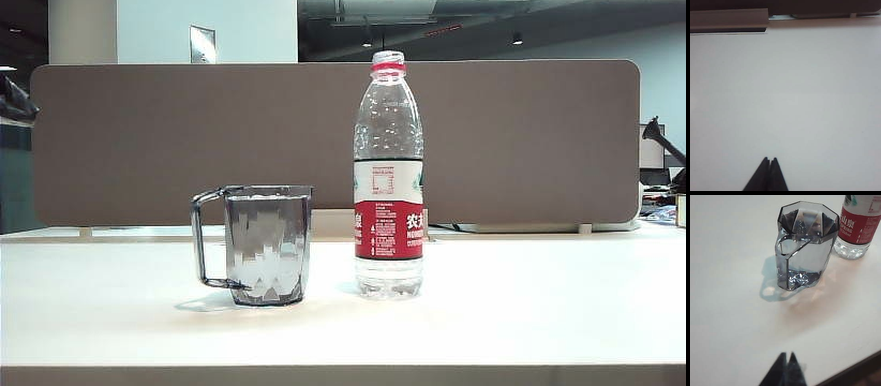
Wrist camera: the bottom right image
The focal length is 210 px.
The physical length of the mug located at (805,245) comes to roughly 12.2 centimetres.
